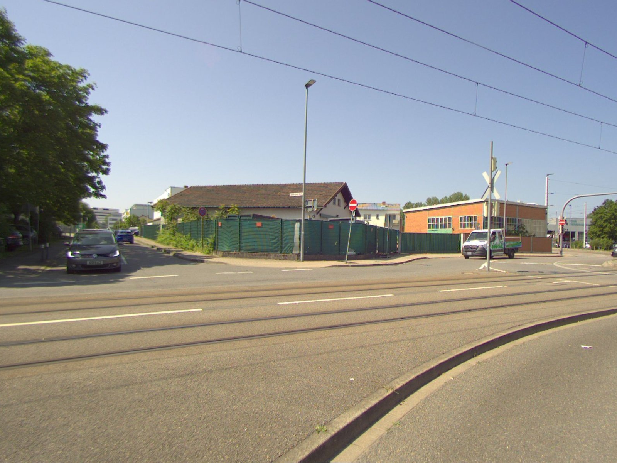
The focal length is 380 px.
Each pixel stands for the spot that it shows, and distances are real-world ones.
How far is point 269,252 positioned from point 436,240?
20.7 meters

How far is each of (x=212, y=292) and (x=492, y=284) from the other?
7792mm

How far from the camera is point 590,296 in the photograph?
874 cm

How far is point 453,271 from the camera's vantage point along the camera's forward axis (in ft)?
47.9

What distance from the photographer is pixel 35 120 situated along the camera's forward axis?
2006 cm

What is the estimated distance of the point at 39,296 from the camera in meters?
7.61

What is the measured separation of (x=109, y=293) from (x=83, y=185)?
21.8 meters

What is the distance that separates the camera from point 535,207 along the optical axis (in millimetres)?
45912

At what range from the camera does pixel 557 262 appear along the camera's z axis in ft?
69.4

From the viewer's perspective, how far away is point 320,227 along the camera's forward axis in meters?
21.7

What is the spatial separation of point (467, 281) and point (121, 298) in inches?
371

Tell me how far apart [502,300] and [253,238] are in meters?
15.4

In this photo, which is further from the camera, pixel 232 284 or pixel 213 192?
pixel 213 192

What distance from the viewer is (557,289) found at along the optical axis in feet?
32.5

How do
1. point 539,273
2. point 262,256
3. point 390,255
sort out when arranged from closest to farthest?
1. point 539,273
2. point 262,256
3. point 390,255

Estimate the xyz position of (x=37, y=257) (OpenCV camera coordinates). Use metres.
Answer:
(-11.83, 1.09, 17.39)

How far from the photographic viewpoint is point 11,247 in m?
21.9

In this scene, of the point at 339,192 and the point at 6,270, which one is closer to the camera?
the point at 6,270

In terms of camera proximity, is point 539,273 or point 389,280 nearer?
point 389,280

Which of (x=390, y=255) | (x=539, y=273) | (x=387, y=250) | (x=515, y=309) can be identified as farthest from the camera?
(x=387, y=250)

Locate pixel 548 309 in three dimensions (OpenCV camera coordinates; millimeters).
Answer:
(4594, 1441, 7012)

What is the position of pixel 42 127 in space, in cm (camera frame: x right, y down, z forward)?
(-1258, -472, 1886)

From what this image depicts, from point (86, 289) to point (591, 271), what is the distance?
62.8 feet
